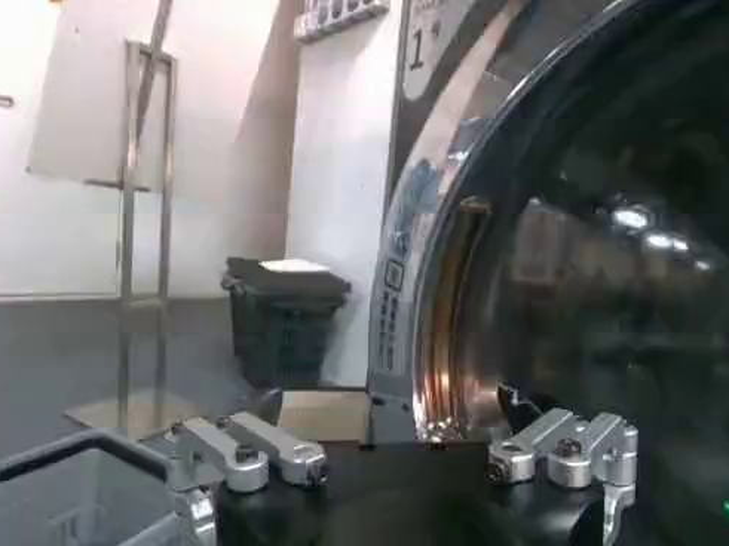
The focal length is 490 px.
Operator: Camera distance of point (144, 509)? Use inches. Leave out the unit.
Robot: 29.6
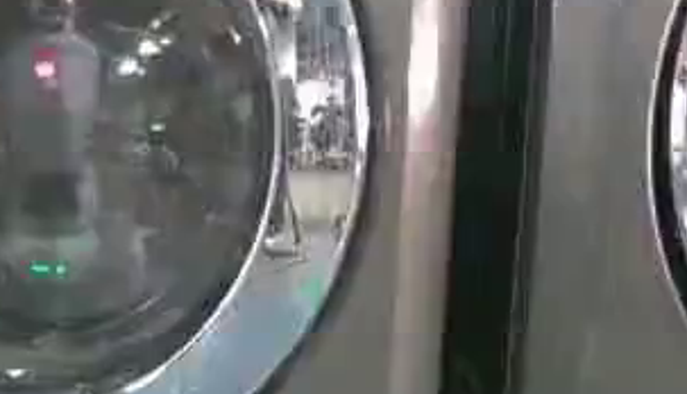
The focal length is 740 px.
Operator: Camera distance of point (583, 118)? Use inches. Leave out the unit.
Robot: 21.2
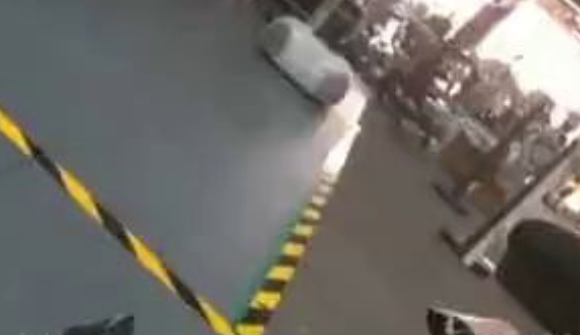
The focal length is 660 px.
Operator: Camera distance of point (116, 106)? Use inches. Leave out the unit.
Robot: 60.6
